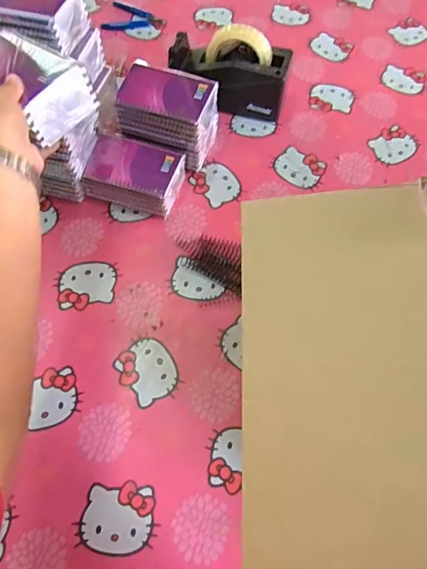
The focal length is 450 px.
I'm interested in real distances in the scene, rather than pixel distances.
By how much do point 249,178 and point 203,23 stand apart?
40.3 centimetres

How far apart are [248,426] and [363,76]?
0.766m

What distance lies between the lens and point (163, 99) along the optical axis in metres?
0.640

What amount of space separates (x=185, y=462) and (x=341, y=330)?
32.5 centimetres

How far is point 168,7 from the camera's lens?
929mm

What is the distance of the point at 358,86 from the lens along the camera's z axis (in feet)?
2.693

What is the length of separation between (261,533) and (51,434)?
35.4 cm

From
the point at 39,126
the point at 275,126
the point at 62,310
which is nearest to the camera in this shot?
the point at 39,126

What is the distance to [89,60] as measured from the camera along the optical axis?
24.78 inches

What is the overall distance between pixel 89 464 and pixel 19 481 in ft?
0.260

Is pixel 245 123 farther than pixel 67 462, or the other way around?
pixel 245 123

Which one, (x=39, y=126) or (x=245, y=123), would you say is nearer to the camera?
(x=39, y=126)

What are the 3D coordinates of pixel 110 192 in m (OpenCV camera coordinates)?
(-0.159, -0.143, 0.696)

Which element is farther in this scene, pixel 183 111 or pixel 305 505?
pixel 183 111

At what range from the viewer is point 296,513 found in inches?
10.40

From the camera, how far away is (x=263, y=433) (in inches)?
11.19

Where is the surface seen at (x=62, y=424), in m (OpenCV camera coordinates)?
(-0.183, 0.170, 0.544)

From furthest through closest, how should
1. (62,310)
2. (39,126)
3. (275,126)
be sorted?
1. (275,126)
2. (62,310)
3. (39,126)

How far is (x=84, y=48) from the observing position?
24.16 inches

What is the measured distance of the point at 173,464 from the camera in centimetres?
53.2

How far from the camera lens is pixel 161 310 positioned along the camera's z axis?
62.0cm

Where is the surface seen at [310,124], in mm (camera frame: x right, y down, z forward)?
(168, -278, 777)

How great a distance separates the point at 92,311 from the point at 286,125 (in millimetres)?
455
